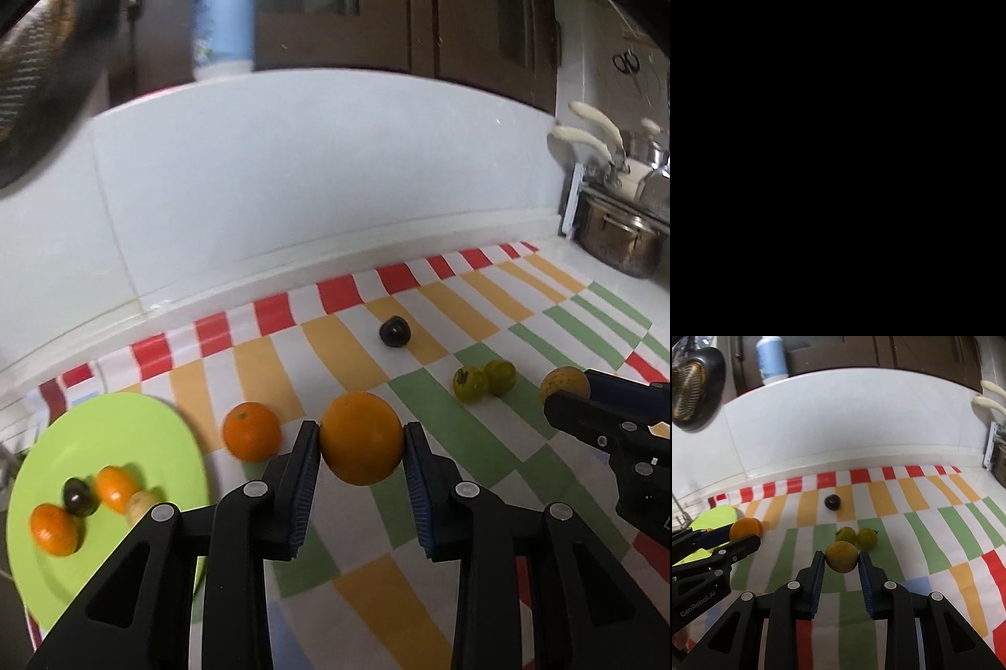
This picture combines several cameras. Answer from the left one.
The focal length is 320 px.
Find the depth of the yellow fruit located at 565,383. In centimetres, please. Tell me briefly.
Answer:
Looking through the camera, the yellow fruit located at 565,383 is about 12.8 cm away.
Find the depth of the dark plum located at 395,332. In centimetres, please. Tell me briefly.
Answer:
Looking through the camera, the dark plum located at 395,332 is about 27.1 cm away.
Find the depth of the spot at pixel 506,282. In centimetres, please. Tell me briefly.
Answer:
Looking through the camera, the spot at pixel 506,282 is about 36.4 cm away.
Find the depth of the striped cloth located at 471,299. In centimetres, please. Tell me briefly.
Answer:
Looking through the camera, the striped cloth located at 471,299 is about 33.4 cm away.
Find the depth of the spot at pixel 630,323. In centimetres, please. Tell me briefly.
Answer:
Looking through the camera, the spot at pixel 630,323 is about 27.9 cm away.
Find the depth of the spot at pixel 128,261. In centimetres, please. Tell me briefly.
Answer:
Looking through the camera, the spot at pixel 128,261 is about 25.0 cm away.
